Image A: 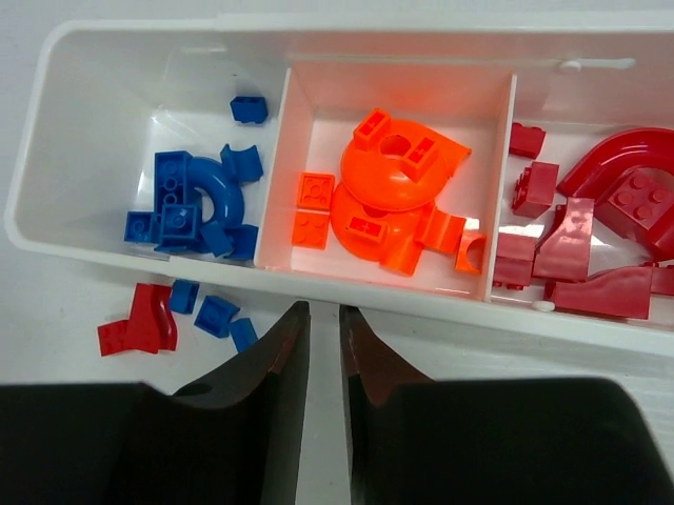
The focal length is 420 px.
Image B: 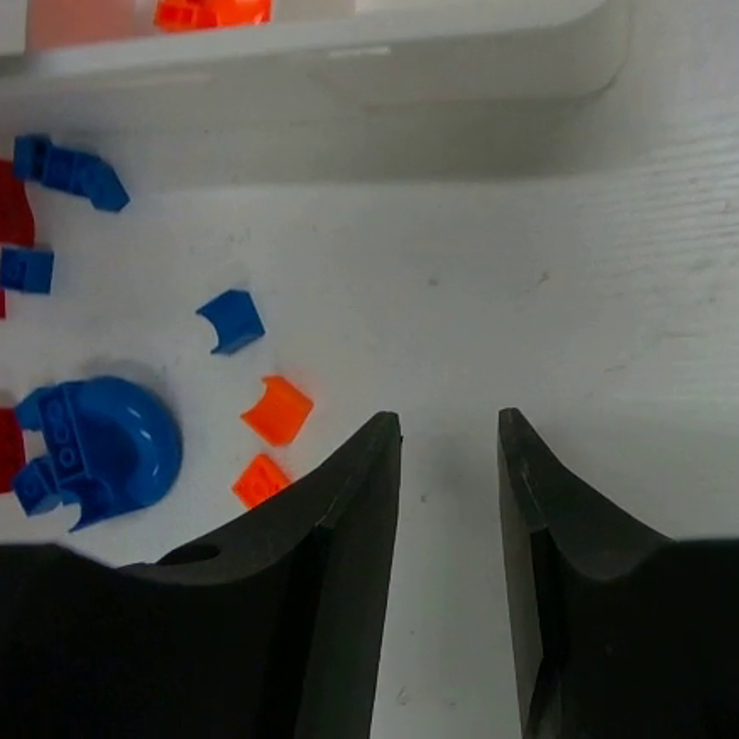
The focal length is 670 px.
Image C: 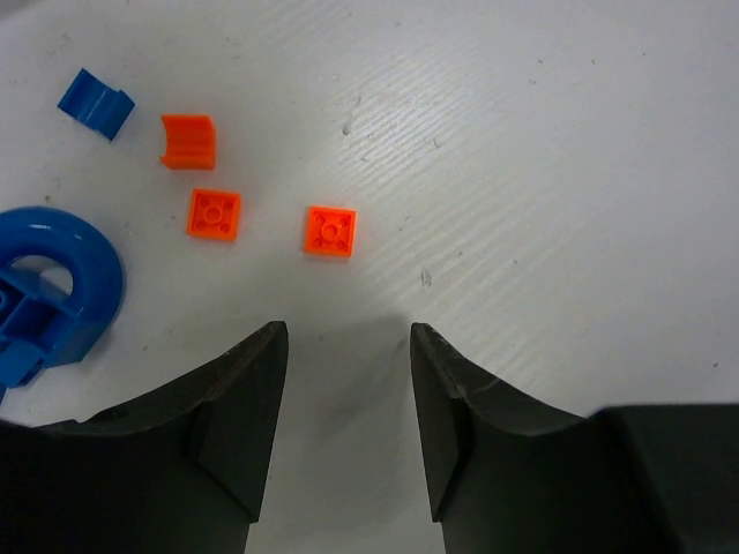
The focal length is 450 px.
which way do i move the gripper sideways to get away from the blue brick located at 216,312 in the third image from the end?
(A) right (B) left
A

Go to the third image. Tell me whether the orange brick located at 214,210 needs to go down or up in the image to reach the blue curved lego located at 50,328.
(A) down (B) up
A

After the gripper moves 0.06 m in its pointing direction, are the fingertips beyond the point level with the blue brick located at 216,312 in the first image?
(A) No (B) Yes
B

